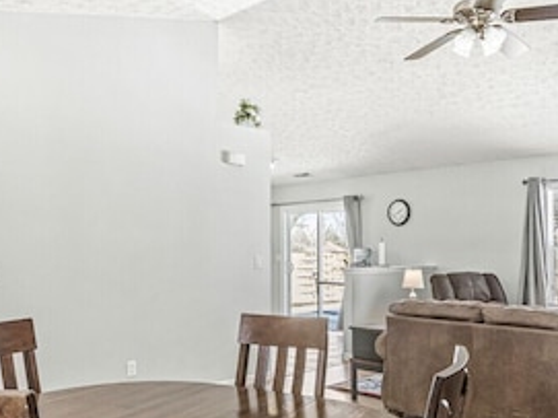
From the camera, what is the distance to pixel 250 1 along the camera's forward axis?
434 centimetres

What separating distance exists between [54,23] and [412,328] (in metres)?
3.15

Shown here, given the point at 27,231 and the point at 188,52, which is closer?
the point at 27,231

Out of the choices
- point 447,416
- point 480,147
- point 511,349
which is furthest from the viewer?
point 480,147

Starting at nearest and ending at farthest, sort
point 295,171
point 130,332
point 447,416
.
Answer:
1. point 447,416
2. point 130,332
3. point 295,171

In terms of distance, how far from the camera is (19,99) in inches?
156

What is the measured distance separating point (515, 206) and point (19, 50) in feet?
18.9

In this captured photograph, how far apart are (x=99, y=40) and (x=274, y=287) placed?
6205mm

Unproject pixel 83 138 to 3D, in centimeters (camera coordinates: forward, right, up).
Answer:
(419, -132, 46)

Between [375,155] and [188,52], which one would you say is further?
[375,155]

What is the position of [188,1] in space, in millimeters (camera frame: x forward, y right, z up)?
(4202, -600, 1380)

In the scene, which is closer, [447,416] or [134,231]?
[447,416]

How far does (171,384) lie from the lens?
2231mm

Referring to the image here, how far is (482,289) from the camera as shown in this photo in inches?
274

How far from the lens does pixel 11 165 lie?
153 inches

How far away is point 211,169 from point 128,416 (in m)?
3.13

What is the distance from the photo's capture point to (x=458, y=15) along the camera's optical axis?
11.1 feet

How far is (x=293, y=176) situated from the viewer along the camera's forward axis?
9342mm

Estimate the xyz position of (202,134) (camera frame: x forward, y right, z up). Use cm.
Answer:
(473, -58, 55)

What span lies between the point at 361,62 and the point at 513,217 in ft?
10.2

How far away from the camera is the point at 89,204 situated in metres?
4.18

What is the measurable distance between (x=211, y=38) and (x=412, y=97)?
2328mm

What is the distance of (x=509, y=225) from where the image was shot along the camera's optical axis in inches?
291
